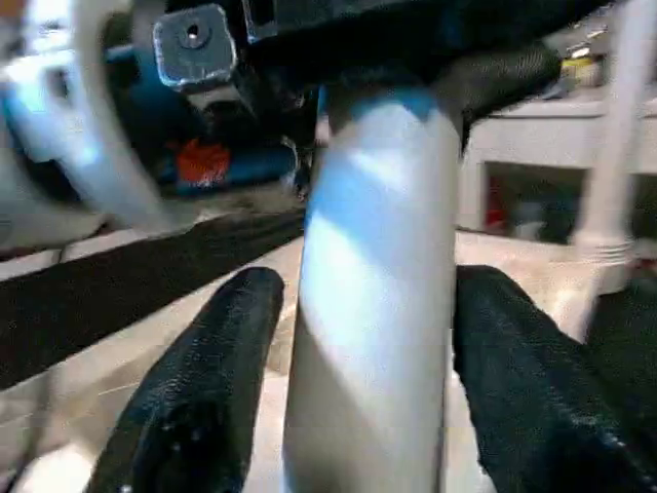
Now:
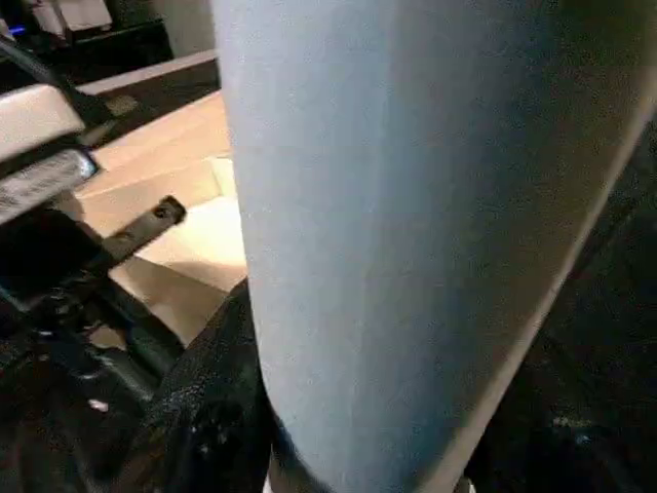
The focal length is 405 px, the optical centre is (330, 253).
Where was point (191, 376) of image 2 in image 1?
on the gripper
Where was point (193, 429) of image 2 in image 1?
on the gripper
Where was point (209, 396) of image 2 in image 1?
on the gripper
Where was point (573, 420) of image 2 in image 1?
on the gripper
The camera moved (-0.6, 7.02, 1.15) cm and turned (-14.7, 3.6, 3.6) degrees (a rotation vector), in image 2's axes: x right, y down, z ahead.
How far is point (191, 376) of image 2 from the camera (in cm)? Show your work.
Match in image 1: it moves with the camera, so can't triangulate
Depth by eye ≈ 7.1 cm
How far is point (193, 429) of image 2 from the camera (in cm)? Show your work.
Match in image 1: it moves with the camera, so can't triangulate
Depth by eye ≈ 6.3 cm
